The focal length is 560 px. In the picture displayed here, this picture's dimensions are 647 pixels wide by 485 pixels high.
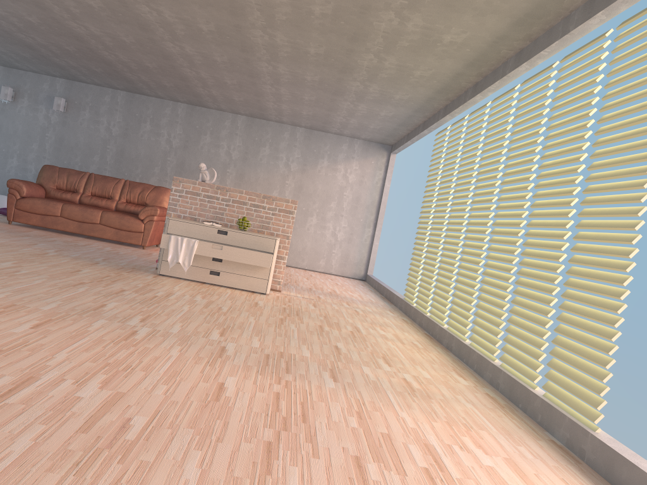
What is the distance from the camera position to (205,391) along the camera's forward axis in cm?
251

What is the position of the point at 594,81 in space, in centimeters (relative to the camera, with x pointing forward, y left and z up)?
(317, -153, 91)

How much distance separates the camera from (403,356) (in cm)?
411

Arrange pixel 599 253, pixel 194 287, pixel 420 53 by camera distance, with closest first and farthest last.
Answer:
pixel 599 253, pixel 420 53, pixel 194 287

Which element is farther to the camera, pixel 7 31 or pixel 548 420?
pixel 7 31

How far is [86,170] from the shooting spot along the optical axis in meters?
9.73

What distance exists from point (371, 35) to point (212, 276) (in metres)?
2.85

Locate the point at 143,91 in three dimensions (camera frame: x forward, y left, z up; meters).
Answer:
(9.34, 3.00, 2.52)

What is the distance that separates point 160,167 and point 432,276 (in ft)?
19.3

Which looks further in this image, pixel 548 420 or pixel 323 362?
pixel 323 362

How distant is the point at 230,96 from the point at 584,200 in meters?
6.32

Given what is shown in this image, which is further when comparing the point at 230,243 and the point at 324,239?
the point at 324,239

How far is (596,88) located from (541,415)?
1.84 m

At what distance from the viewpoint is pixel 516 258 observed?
3.82m

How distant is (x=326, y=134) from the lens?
9.94 m

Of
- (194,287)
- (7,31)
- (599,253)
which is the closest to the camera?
(599,253)

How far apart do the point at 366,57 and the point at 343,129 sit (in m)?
3.97

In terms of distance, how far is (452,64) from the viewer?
5.03 metres

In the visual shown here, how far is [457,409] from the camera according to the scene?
300cm

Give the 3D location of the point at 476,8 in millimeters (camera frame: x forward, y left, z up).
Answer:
(3788, -1036, 1583)

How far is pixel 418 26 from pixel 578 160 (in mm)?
1779

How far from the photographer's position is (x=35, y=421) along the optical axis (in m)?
1.88

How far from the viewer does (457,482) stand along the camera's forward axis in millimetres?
2050
